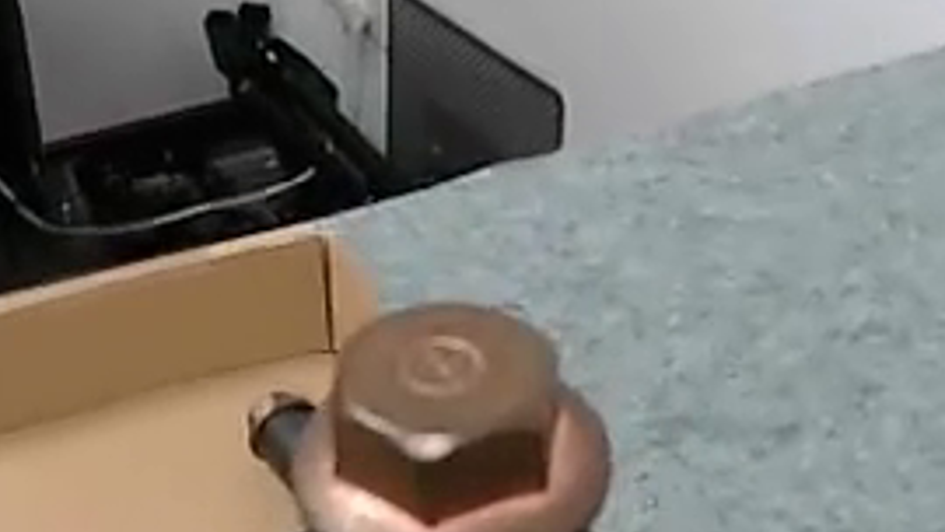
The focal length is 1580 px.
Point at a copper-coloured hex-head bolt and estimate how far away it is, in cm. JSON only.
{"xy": [449, 460], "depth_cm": 11.4}
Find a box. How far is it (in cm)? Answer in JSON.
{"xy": [22, 477], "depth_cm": 43.9}
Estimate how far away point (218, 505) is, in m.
0.431
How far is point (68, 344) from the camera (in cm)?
44.1
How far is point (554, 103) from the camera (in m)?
1.290
